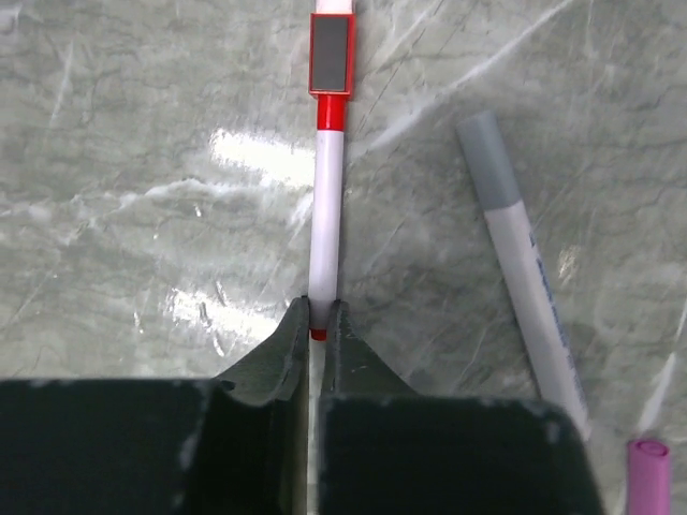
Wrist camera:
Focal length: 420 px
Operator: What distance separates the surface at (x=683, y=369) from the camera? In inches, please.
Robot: 5.8 in
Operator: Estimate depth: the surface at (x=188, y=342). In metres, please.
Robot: 0.160 m
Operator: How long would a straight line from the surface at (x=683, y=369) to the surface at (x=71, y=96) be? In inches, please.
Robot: 9.3 in
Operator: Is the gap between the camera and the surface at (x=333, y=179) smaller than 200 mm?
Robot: yes
